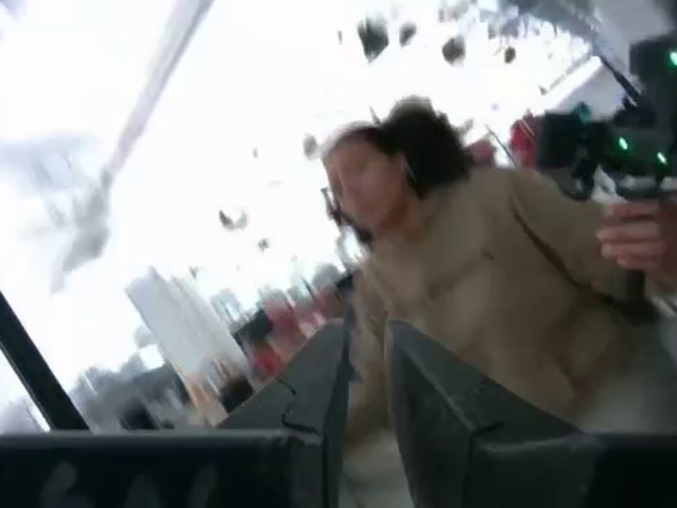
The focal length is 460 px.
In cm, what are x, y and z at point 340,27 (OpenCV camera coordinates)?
(0.9, -133.6, 269.6)

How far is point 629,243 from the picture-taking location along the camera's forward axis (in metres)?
0.414

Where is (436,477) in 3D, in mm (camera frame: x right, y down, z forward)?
(15, 35, 71)

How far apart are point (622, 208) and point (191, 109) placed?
293.0cm

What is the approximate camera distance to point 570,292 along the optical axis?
0.628 metres

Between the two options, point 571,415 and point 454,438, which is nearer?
point 454,438

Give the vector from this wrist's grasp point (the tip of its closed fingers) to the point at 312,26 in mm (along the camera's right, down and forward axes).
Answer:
(-164, -1371, 2594)

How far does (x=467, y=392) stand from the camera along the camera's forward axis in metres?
0.070

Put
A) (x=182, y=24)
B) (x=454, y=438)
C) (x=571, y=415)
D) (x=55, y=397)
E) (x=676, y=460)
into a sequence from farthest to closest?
(x=182, y=24)
(x=55, y=397)
(x=571, y=415)
(x=454, y=438)
(x=676, y=460)

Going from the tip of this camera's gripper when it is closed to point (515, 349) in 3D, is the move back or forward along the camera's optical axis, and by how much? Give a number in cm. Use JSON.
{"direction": "forward", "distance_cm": 49.7}

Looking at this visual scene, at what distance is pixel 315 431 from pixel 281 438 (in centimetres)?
2.4

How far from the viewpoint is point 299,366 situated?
0.257 feet

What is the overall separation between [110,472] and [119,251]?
11.198 ft

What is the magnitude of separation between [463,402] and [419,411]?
1.3 centimetres

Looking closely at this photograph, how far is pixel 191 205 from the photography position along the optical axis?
307.7cm

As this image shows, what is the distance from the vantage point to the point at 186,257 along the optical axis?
311.8 centimetres

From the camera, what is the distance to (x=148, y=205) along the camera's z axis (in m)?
3.082

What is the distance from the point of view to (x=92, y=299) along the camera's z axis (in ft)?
10.001

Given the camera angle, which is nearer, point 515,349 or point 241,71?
point 515,349

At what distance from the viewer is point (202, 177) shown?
9.963ft

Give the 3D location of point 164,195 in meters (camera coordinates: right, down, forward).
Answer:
(-1.188, -0.398, 3.070)

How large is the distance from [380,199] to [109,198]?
2894 millimetres

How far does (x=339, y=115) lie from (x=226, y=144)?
764 mm

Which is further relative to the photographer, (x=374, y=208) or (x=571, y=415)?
(x=374, y=208)

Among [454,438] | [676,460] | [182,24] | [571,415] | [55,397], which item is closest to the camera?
[676,460]

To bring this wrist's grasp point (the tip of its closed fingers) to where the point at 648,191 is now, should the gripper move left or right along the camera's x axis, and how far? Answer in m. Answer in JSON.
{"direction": "right", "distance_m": 0.247}

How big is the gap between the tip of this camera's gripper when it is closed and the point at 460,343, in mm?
552
